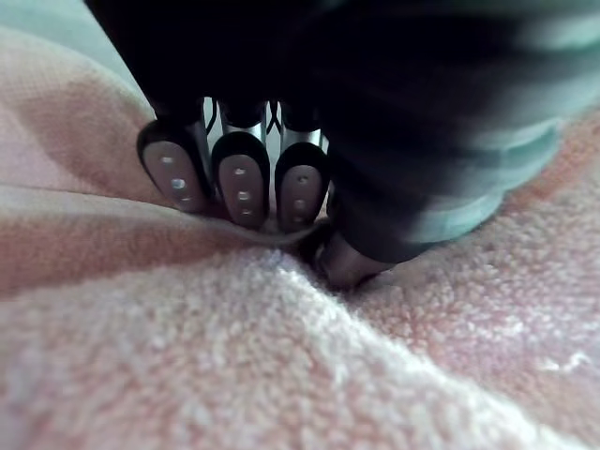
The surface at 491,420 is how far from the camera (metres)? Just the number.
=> 0.068
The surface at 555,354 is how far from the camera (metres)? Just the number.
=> 0.094
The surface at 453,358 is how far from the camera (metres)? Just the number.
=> 0.089
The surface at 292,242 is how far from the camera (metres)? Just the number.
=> 0.108
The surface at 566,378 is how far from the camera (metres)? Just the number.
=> 0.091
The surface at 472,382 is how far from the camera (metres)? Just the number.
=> 0.082
